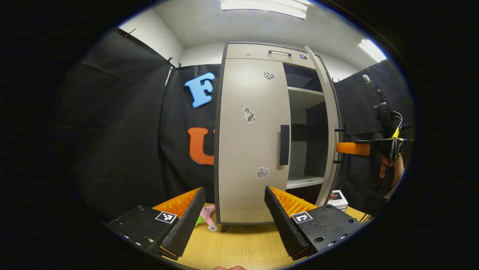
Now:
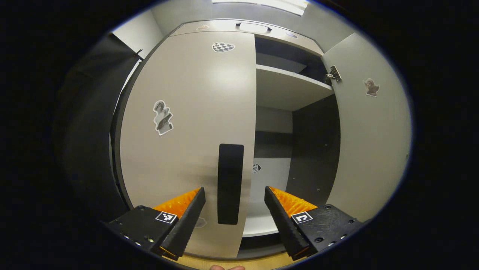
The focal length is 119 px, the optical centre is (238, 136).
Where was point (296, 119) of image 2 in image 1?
[308, 114]
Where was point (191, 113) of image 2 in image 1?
[264, 113]
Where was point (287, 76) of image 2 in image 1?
[302, 92]
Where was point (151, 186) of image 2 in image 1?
[241, 151]
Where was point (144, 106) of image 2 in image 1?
[236, 109]
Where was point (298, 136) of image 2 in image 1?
[311, 126]
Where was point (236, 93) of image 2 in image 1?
[281, 104]
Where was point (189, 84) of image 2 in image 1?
[260, 100]
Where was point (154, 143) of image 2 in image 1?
[246, 127]
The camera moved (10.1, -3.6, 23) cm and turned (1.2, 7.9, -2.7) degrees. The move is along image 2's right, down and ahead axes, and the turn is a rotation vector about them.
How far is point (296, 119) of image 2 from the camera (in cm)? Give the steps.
In image 1: (308, 114)
Lens distortion: too large to triangulate
Estimated depth ≈ 44.6 cm
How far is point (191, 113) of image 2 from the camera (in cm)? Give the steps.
In image 1: (264, 113)
Lens distortion: too large to triangulate
Estimated depth ≈ 15.8 cm
